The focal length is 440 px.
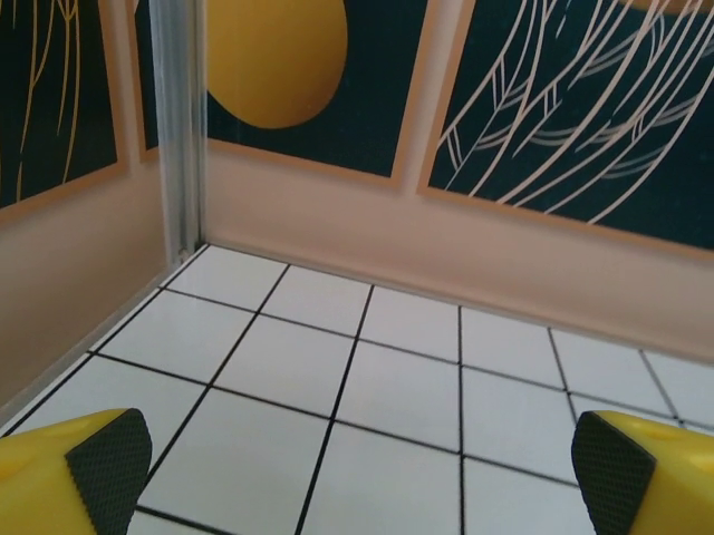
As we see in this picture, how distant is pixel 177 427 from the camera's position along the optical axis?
0.311 metres

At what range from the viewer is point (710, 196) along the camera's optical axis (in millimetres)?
429

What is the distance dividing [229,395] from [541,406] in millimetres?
265

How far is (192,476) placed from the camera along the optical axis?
28.2cm

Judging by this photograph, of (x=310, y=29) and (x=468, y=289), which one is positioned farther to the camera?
(x=468, y=289)

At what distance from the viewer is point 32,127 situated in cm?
32.1

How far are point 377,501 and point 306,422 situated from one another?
77 millimetres

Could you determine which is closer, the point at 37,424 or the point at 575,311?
the point at 37,424

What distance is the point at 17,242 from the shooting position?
32.2 centimetres

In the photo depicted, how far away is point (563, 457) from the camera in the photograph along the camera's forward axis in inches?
13.38

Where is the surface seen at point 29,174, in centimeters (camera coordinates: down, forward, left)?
(-7.1, 32.6, 24.3)

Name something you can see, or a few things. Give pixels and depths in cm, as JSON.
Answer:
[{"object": "aluminium corner post", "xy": [180, 124], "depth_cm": 46.9}]

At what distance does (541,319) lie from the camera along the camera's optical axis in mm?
506

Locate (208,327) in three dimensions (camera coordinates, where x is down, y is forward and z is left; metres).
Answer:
(0.052, 0.404, 0.135)

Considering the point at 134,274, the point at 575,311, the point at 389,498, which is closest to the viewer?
the point at 389,498

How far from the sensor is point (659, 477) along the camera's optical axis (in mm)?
69

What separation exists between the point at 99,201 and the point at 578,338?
1.644 ft

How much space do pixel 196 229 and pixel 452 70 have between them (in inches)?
13.50
